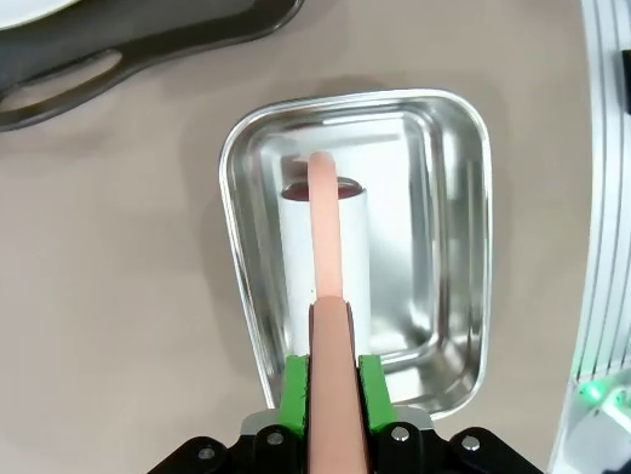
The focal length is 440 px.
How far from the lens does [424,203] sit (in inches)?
10.23

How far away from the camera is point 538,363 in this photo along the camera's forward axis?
0.311m

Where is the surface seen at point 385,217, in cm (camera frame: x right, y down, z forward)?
(4.2, -1.2, 26.1)

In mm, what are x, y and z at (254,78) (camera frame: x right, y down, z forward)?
(-34, -88, 231)

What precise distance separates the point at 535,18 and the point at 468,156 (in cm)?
12.1

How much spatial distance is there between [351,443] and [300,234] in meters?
0.101

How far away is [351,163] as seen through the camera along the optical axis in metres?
0.250

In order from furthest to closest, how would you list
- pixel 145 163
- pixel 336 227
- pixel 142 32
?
pixel 145 163
pixel 142 32
pixel 336 227

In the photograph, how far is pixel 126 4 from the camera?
206 millimetres

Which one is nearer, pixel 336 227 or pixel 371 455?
pixel 371 455

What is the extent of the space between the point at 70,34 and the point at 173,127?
8.7 cm

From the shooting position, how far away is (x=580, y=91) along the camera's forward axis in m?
0.251

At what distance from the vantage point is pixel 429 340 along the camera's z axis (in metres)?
0.284

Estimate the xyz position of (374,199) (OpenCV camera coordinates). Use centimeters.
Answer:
(3.5, -2.2, 25.7)

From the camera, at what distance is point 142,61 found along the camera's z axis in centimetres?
19.5

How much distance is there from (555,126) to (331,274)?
0.200 metres

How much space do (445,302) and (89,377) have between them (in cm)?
24.9

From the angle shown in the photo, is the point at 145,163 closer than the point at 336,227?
No

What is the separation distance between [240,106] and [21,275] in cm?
17.9

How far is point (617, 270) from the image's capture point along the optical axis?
463 mm

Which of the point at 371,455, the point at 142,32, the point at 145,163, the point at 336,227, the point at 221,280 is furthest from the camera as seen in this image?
the point at 221,280

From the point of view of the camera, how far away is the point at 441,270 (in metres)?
0.267

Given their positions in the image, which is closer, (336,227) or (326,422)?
(326,422)
